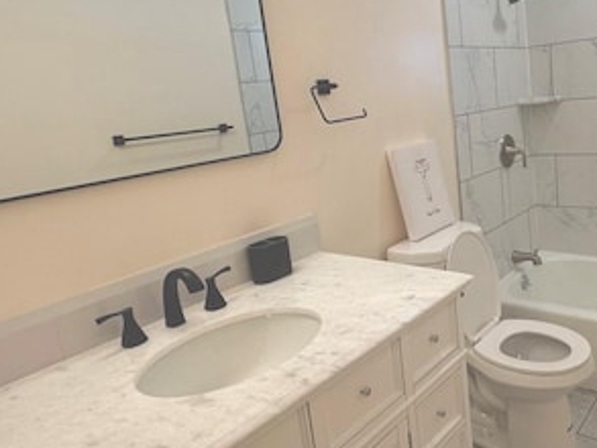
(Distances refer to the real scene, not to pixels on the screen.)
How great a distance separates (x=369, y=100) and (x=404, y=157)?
0.26 m

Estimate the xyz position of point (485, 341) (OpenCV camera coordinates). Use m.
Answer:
(0.73, 0.45, 1.88)

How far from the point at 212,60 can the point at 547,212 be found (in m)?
2.16

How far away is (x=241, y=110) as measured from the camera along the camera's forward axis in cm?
149

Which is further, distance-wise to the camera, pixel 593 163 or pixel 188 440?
pixel 593 163

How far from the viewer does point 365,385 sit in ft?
3.54

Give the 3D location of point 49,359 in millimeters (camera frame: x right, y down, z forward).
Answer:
(-484, 274, 1223)

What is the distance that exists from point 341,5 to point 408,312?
1085mm

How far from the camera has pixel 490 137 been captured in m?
2.37

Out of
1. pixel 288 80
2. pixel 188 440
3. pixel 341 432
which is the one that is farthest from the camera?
pixel 288 80

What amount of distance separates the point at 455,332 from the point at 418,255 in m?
0.53

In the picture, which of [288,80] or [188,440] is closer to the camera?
[188,440]

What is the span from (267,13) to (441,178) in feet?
3.10

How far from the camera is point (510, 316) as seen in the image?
2.34 m

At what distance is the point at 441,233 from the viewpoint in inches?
77.6

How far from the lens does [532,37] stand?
257cm

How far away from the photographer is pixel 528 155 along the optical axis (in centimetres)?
270

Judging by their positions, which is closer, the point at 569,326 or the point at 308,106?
the point at 308,106

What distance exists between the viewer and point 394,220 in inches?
76.9

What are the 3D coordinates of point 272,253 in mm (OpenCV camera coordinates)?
(-53, 79, 1498)

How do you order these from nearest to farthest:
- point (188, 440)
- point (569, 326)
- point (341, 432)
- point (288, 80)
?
1. point (188, 440)
2. point (341, 432)
3. point (288, 80)
4. point (569, 326)

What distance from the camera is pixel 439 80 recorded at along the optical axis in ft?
6.82

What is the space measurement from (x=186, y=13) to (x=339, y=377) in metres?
0.99
